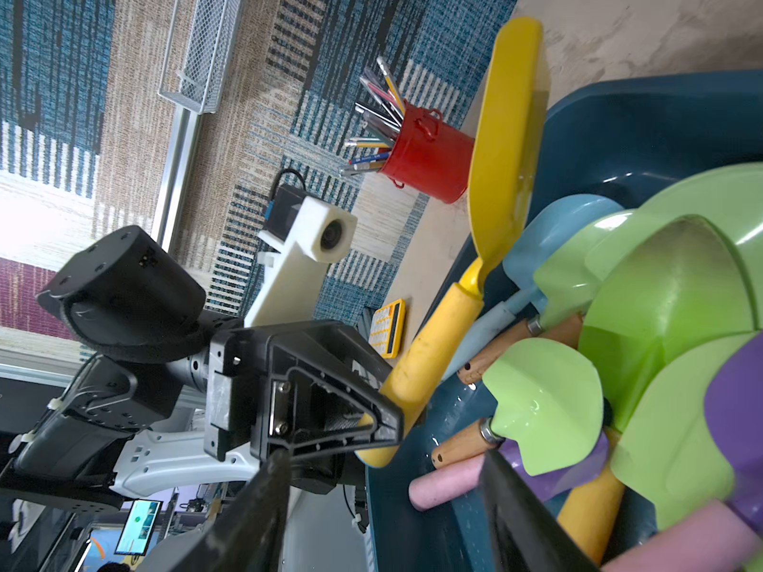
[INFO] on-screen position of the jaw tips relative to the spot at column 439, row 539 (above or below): Above.
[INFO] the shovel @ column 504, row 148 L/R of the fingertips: Right.
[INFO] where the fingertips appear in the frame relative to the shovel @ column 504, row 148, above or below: Below.
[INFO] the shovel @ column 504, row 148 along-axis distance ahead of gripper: 7.6 centimetres.
